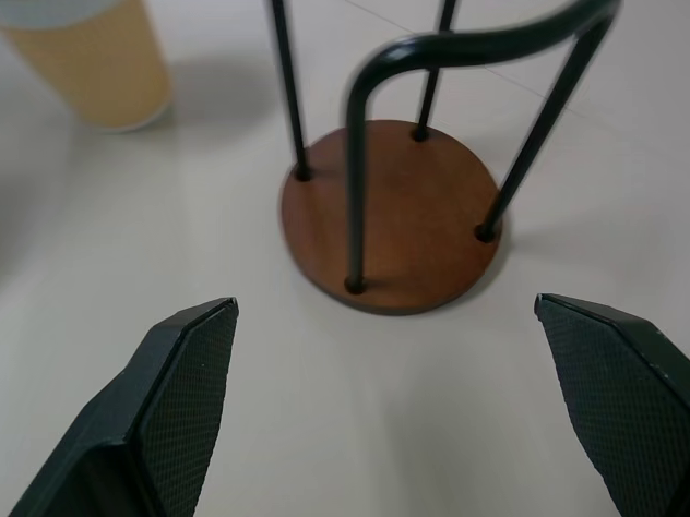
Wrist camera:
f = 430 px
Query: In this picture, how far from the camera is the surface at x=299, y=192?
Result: Depth: 0.218 m.
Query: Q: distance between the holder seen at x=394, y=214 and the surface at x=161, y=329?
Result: I get 0.154 m.
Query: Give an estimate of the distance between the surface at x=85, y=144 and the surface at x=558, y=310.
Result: That's roughly 0.248 m.
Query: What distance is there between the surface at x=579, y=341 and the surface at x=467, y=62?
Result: About 0.062 m, straight-line.
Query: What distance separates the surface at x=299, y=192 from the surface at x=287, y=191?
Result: About 0.006 m apart.
